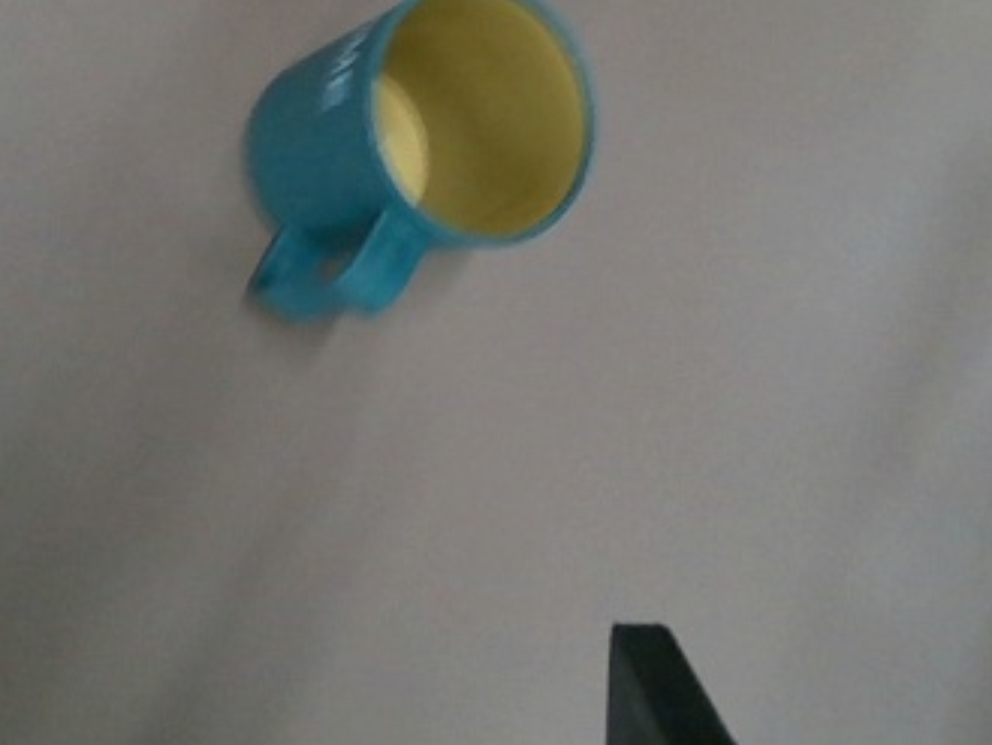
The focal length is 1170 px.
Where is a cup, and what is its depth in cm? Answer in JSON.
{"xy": [435, 128], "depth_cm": 41.0}
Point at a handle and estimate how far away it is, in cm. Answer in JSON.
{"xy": [303, 278], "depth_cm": 38.2}
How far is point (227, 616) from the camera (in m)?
0.387
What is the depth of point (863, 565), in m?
0.531
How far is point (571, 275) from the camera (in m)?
0.472
